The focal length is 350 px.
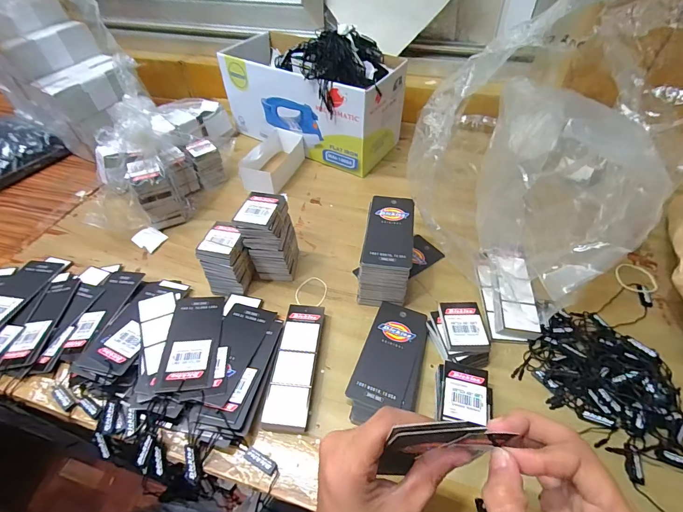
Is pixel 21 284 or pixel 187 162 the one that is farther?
pixel 187 162

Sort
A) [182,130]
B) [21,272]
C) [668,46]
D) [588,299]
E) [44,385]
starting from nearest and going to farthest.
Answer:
[668,46] → [44,385] → [588,299] → [21,272] → [182,130]

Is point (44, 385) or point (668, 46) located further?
point (44, 385)

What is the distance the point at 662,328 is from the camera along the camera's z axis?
0.362 meters

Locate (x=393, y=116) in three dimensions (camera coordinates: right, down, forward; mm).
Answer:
(82, -218, 547)

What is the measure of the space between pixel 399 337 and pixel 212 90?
712 mm

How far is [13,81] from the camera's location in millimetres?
555

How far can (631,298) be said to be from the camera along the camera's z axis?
386mm

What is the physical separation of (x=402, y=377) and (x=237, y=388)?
0.149 m

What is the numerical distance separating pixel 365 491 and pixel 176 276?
1.102ft

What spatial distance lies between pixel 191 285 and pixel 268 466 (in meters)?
0.222

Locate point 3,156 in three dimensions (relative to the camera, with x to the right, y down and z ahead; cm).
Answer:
(-53.9, -15.8, 55.7)

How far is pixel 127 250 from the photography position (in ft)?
1.475

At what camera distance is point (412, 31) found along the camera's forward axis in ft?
1.924

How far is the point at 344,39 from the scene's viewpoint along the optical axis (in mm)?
458

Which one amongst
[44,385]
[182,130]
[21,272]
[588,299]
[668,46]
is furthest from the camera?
[182,130]

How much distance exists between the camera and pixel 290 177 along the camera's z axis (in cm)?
55.2

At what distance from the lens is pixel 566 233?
0.323 metres

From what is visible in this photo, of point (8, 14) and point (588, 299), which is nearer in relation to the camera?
point (588, 299)

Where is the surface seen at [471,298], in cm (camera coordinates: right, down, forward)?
(14.5, 4.7, 38.8)

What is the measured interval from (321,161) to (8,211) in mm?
473

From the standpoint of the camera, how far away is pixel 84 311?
1.241 feet

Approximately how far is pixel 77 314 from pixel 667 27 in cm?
59.4
